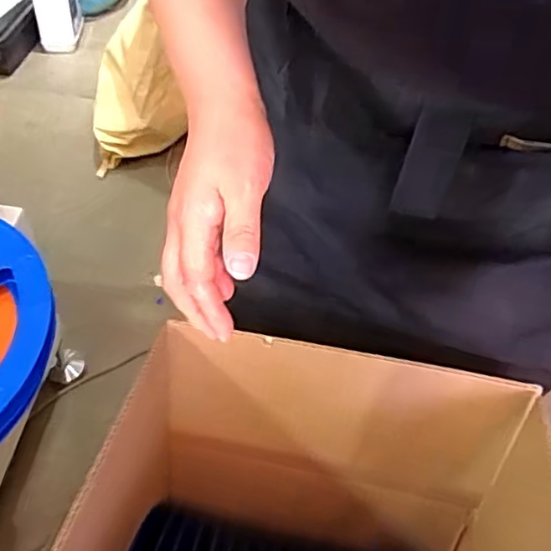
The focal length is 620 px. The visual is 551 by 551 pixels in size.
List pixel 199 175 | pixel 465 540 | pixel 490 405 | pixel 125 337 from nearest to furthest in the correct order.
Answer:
pixel 199 175
pixel 490 405
pixel 465 540
pixel 125 337

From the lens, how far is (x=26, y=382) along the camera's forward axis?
49.7 centimetres

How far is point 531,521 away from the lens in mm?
663

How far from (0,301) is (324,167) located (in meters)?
0.337

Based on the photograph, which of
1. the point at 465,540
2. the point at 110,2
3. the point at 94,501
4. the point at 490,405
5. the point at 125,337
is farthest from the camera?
the point at 110,2

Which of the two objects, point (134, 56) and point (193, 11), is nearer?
point (193, 11)

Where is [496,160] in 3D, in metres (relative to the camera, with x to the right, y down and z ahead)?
(0.147, -0.078, 0.462)

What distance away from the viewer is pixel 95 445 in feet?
3.438

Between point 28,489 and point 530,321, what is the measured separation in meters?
0.818

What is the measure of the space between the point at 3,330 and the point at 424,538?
0.518 metres

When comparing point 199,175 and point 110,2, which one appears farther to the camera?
point 110,2

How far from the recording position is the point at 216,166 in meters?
0.368

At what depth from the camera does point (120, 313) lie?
1251 millimetres

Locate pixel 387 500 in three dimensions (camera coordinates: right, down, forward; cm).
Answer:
(12.2, 25.5, 71.3)

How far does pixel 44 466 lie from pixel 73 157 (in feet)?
3.194

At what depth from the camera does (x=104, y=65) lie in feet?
4.622

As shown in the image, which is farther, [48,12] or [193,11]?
[48,12]

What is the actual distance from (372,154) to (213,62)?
18.8 cm

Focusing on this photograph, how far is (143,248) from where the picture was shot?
134.4 cm

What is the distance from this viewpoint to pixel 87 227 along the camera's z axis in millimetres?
1413

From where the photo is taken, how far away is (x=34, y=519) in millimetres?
955

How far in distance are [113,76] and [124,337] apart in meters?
0.602

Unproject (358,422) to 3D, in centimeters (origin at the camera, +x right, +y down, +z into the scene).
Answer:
(8.5, 15.8, 67.4)
